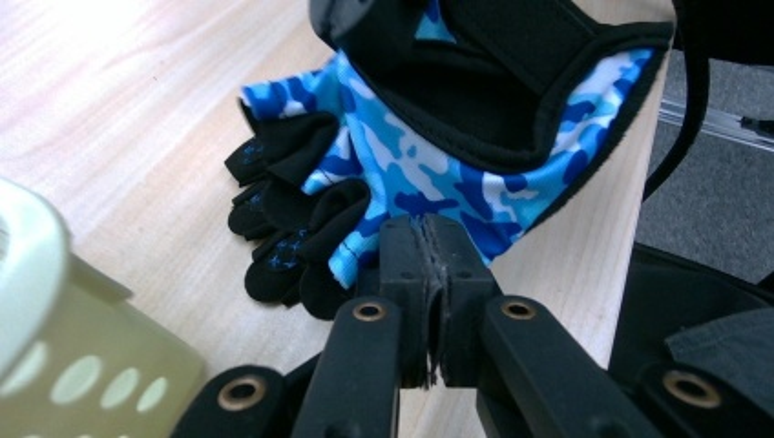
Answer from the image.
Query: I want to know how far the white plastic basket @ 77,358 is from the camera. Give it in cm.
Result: 7.4 centimeters
